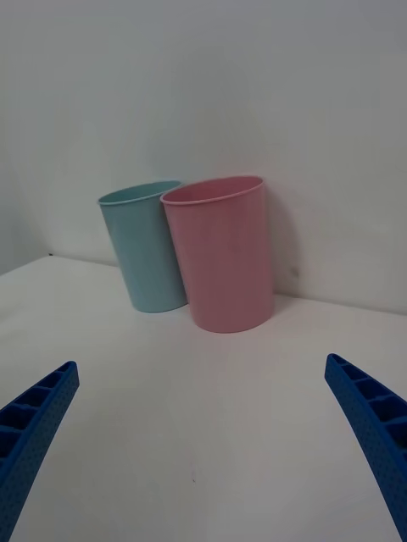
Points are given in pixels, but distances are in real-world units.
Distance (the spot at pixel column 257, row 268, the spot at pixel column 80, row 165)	553mm
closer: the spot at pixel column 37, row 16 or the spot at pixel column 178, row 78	the spot at pixel column 178, row 78
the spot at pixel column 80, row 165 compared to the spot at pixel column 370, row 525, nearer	the spot at pixel column 370, row 525
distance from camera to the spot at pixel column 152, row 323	610mm
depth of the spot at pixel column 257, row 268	508mm
